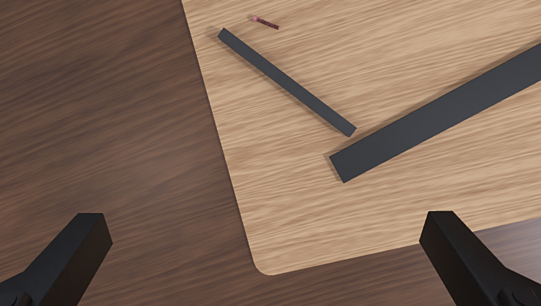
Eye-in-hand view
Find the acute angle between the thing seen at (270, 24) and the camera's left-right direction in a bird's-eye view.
Approximately 23°.
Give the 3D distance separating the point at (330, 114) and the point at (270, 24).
Approximately 8.0 cm.
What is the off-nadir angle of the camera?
Approximately 7°.
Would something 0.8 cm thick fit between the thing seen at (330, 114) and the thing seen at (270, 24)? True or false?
True.
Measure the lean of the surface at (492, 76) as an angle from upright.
Approximately 90°.
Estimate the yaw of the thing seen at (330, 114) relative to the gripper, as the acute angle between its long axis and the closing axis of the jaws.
Approximately 38°.
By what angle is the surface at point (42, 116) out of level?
Approximately 0°.
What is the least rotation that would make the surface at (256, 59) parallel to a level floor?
Approximately 0°.
